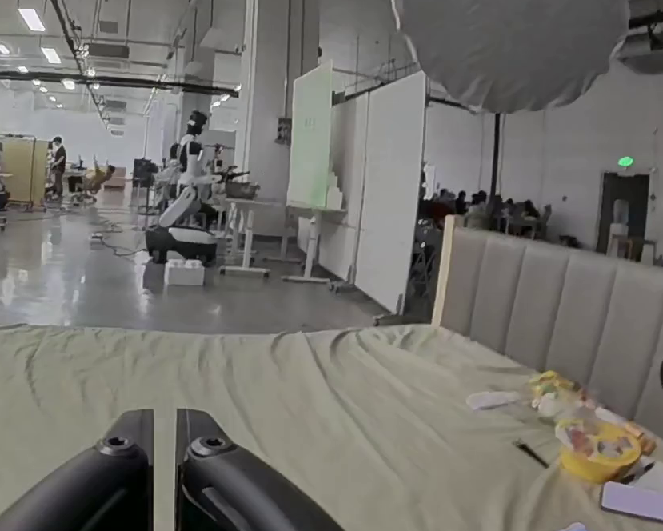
| distance from camera to the spot at pixel column 91, row 181 (cm) | 692 |
| distance from camera to the spot at pixel column 521, row 40 (cm) | 138 |
| distance from camera to the spot at pixel column 373, row 283 (cm) | 382 |
